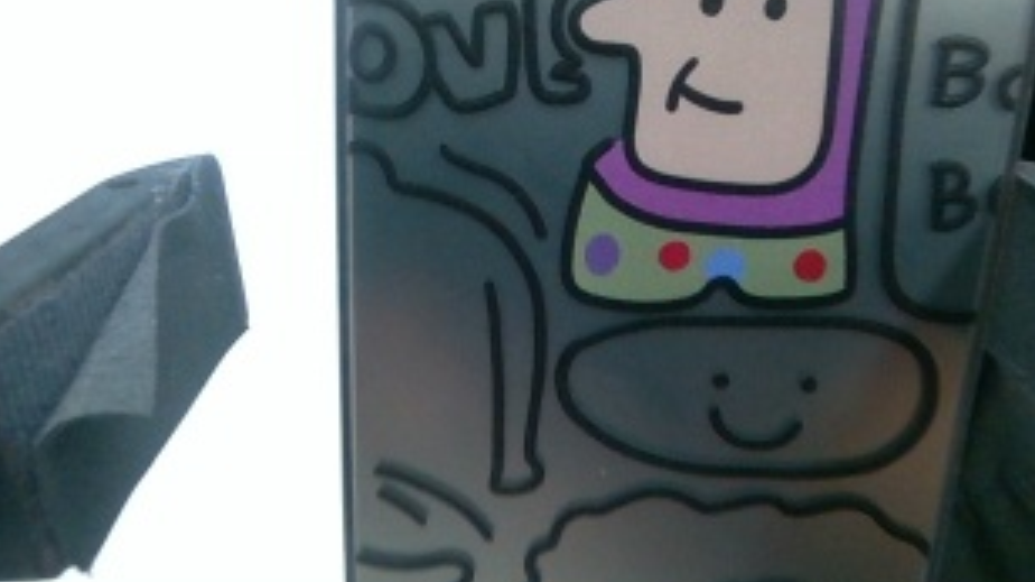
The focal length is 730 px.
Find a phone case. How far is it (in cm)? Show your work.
Location: (683, 99)
Endpoints: (344, 228), (992, 228)
Size in the image = 992 − 344 = 648 px
Real size ≈ 7.3 cm
Depth = focal length × real size ÷ size in the image = 730 × 7.3 ÷ 648 = 8.2 cm
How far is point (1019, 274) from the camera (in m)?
0.078
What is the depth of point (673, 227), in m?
0.089
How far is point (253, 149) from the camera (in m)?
0.223
